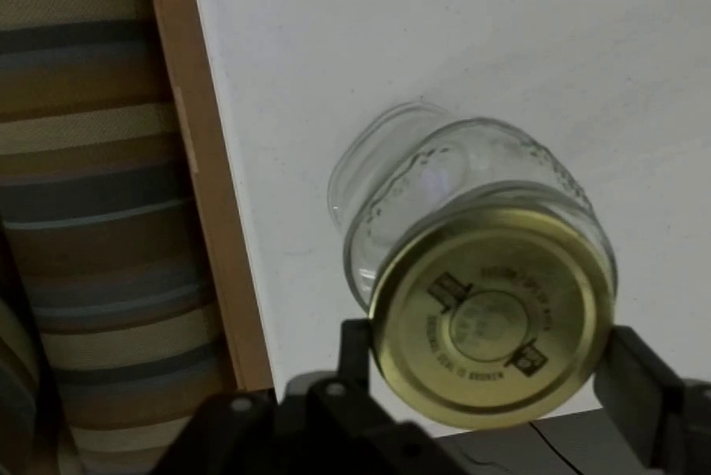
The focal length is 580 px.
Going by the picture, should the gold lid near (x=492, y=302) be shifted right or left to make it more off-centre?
Right
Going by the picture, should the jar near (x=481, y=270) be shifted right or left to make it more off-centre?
Right
